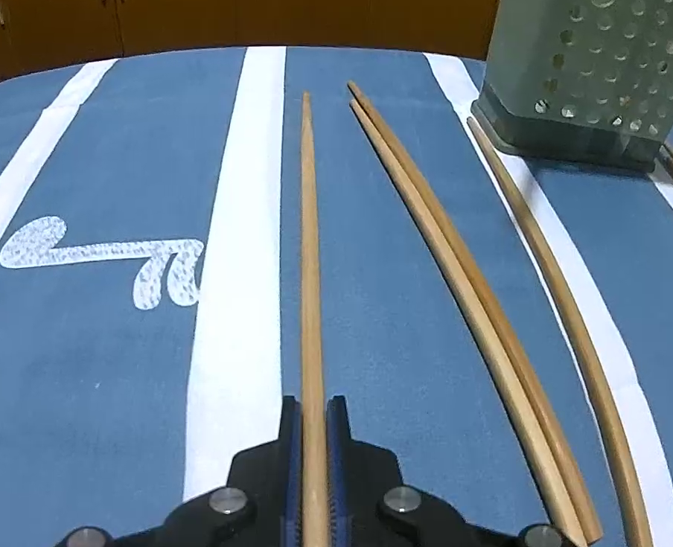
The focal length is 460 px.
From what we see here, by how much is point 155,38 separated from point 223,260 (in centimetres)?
134.4

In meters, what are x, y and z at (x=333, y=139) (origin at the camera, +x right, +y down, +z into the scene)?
(-0.001, -0.069, 0.229)

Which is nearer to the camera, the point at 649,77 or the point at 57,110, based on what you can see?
the point at 649,77

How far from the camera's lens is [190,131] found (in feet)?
0.75

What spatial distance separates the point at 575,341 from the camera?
0.15 m

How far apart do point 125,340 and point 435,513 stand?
11.3 cm

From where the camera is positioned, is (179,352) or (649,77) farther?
(649,77)

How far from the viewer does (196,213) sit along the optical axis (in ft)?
0.61

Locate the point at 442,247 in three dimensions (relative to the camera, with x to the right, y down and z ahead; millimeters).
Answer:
(41, -10, 174)

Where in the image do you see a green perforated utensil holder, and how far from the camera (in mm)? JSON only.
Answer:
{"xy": [606, 39], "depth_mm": 182}

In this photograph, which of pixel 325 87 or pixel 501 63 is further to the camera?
pixel 325 87

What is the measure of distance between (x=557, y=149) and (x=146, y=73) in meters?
0.27

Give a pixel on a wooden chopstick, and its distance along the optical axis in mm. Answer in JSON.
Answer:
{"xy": [310, 277], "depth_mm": 161}

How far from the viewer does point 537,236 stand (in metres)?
0.19

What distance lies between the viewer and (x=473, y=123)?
0.25m

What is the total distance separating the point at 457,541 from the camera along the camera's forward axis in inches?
2.63

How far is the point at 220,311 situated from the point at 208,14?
131.0 cm

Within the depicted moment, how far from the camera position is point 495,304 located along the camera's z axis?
15.8cm

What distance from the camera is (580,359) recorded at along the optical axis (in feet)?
0.48
